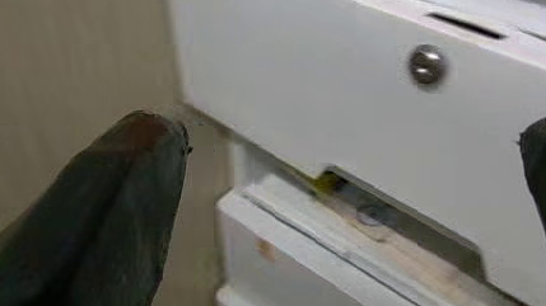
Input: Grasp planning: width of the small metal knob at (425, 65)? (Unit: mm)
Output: around 18 millimeters
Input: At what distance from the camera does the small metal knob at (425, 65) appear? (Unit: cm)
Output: around 24.5 centimeters
